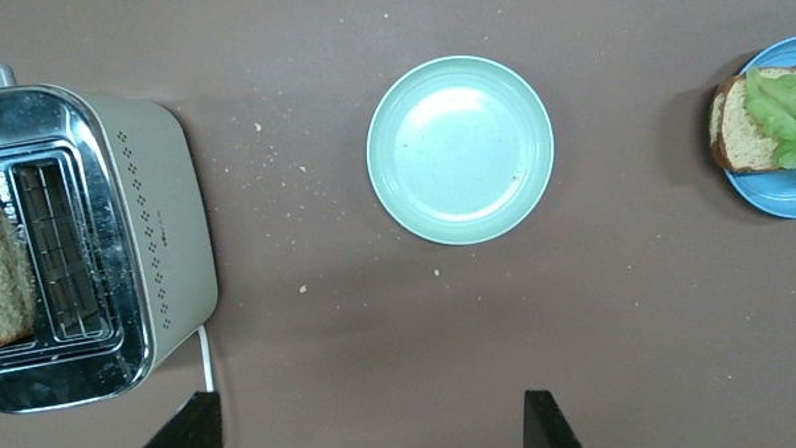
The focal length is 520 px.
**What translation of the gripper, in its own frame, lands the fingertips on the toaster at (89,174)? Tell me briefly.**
You'd move 22.5 centimeters left, 6.8 centimeters up and 21.9 centimeters forward.

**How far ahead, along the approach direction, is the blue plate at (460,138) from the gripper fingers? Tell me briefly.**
Still 40.8 centimeters.

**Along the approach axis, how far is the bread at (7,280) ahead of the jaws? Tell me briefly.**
Around 22.5 centimeters forward.

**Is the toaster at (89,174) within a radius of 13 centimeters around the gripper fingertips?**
No

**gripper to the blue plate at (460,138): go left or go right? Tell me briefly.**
Hmm, right.

